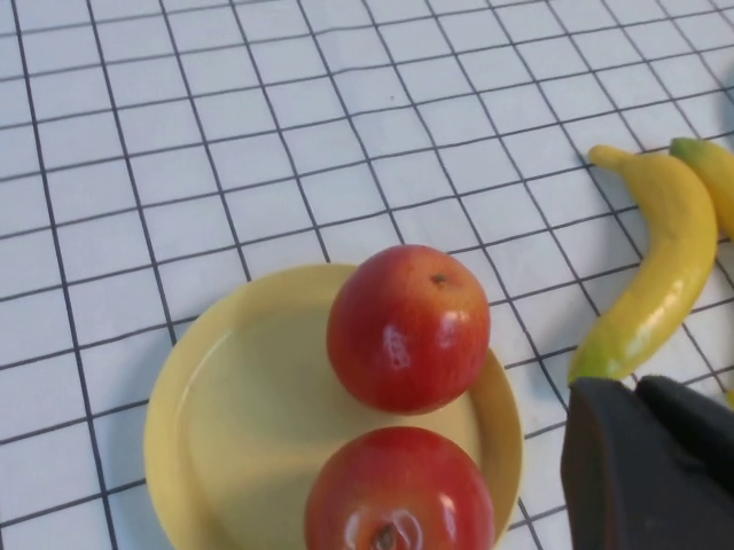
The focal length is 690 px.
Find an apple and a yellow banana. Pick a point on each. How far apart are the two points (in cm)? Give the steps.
Apple: at (408, 315), depth ≈ 28.7 cm
Yellow banana: at (669, 191), depth ≈ 40.3 cm
Offset across the image ≈ 17.1 cm
Depth offset = 40.3 - 28.7 = 11.6 cm
Straight-line distance = √(offset across the image² + depth offset²) = √(17.1² + 11.6²) = 20.7 cm
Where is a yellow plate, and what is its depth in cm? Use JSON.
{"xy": [250, 409], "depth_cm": 35.9}
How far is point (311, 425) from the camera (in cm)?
35.4
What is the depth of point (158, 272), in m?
0.39
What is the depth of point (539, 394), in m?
0.37
